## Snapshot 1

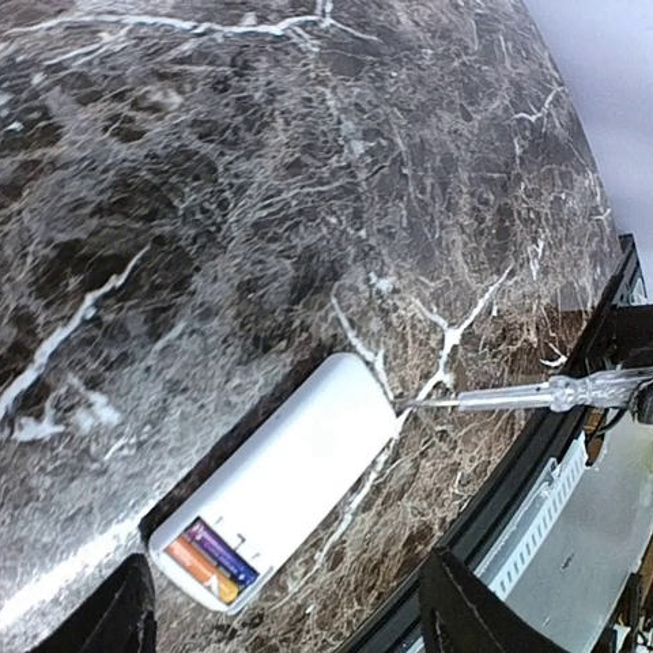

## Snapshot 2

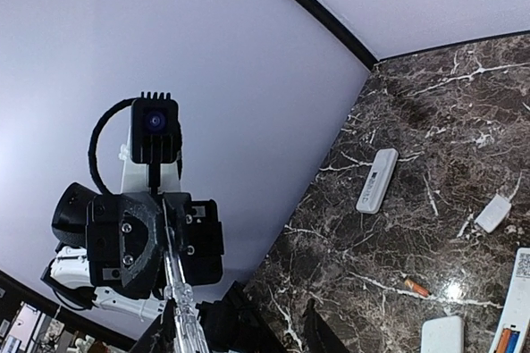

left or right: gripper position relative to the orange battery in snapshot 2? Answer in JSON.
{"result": "left"}
